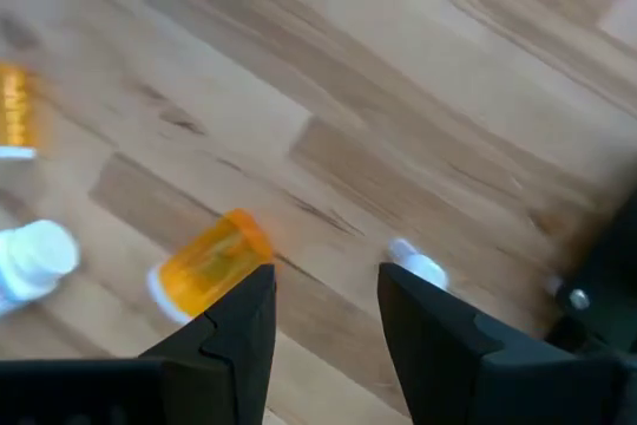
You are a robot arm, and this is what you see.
The arm nudges the orange bottle at <207, 269> directly toward the white cap at <44, 249>. In which image direction does the orange bottle at <207, 269> move, right or left?
left
If the white cap at <44, 249> had been mistakenly moved to exactly where the orange bottle at <207, 269> is, which way would it need to go back in the image, left or right?
left
